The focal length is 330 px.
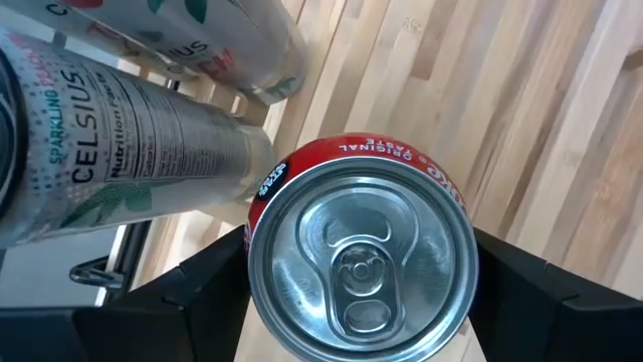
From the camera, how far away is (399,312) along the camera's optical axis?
0.261 ft

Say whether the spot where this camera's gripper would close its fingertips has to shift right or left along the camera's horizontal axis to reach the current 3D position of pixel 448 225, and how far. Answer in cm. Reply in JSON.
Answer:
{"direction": "right", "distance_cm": 2.0}

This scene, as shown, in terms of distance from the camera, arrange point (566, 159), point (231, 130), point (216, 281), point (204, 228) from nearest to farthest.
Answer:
point (216, 281)
point (231, 130)
point (566, 159)
point (204, 228)

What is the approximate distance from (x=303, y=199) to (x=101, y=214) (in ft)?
0.178

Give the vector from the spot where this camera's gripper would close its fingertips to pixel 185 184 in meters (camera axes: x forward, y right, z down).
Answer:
(0.006, -0.059, -0.019)

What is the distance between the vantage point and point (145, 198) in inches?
3.85

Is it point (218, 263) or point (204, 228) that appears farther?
point (204, 228)

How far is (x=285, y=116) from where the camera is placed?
0.216 metres

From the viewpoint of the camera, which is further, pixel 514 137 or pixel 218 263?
pixel 514 137

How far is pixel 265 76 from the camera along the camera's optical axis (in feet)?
0.538

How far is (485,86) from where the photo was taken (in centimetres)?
19.2

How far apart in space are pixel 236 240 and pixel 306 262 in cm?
2.3

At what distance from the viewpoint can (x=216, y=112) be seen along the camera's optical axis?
0.148 meters

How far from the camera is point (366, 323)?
0.080 meters

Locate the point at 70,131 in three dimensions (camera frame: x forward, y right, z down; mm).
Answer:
(70, -55, -11)

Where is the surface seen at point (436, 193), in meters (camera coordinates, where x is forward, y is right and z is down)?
(0.079, 0.027, 0.002)

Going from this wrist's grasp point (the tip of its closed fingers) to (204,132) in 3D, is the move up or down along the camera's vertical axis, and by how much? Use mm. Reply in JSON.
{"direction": "up", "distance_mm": 39}

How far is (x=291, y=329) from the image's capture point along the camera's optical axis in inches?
3.19

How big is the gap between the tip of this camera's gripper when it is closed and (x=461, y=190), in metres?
0.115

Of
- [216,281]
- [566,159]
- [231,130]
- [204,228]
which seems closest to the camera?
[216,281]

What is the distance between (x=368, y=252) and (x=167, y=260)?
212mm

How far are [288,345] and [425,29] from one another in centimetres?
19.3

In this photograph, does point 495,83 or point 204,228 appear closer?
point 495,83

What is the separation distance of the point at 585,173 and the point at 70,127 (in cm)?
23.2

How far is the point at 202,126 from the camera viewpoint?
125 millimetres

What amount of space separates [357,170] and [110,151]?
6.1cm

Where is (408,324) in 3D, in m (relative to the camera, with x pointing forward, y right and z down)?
(0.080, 0.021, 0.035)
